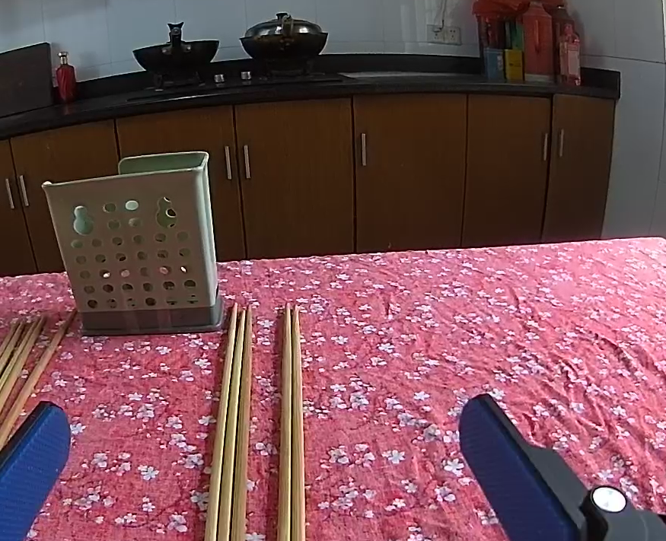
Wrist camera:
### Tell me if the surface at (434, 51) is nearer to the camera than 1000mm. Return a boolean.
False

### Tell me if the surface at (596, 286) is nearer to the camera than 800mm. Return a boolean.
True

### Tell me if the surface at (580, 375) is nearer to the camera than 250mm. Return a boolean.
False

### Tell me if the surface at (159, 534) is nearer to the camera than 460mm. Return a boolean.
True

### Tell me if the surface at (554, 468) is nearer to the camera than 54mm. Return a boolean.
False

